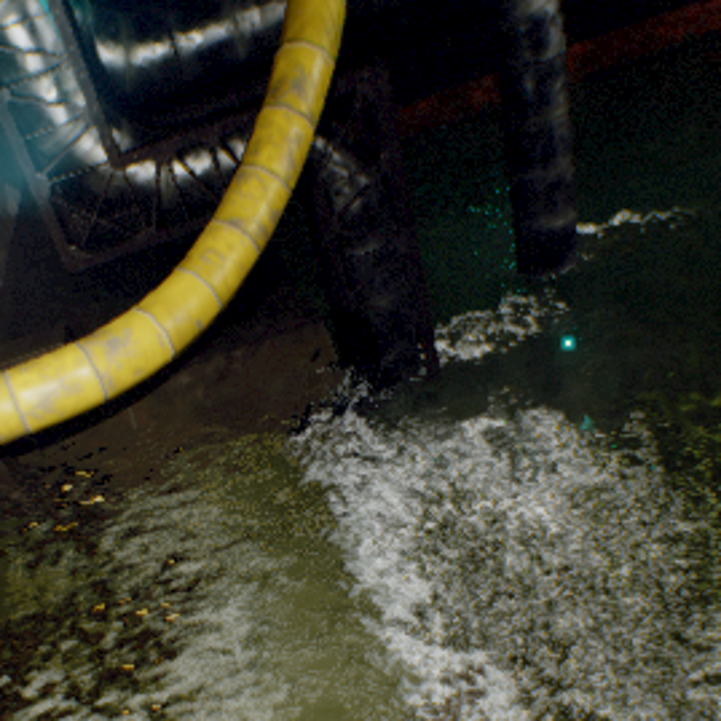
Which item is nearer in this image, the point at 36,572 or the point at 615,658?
the point at 36,572

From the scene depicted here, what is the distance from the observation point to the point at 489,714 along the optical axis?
3469mm

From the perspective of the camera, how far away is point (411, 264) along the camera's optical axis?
24.4 feet

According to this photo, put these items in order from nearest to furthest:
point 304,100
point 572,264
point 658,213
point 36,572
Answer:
point 36,572, point 304,100, point 572,264, point 658,213

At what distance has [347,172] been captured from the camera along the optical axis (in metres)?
7.12

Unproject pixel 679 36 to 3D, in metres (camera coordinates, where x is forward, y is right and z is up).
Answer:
(14.40, 4.58, 4.57)

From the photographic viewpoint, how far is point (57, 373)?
502cm

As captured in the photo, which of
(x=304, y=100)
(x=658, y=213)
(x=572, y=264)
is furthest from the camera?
(x=658, y=213)

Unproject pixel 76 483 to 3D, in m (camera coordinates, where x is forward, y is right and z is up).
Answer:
(5.53, -1.92, -0.85)

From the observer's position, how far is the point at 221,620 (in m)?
4.53

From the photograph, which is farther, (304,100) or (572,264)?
(572,264)

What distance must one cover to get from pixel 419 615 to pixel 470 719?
2071mm

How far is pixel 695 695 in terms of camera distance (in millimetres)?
8898

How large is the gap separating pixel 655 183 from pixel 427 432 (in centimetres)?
873

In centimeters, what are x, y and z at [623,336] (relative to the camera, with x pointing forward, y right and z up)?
(1490, 419, 22)

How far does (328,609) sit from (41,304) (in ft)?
13.3

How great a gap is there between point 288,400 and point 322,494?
0.84 meters

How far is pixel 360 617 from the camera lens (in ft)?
15.1

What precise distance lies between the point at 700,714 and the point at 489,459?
5207 mm

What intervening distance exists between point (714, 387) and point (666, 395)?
69 cm

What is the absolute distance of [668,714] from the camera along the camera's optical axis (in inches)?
346

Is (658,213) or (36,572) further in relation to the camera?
(658,213)

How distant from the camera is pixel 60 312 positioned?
7.18 metres
